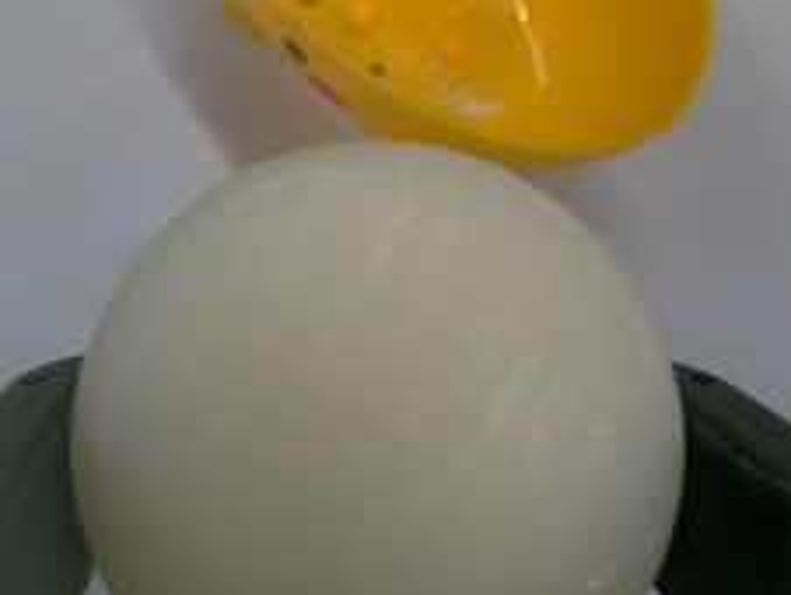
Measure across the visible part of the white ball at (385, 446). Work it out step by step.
Actual size ~ 5.9 cm
Opposite edges: (75, 446), (680, 446)
Apparent size = 680 - 75 = 605 px
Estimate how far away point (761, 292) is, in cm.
17.5
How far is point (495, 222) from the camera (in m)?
0.070
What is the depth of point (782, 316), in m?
0.174
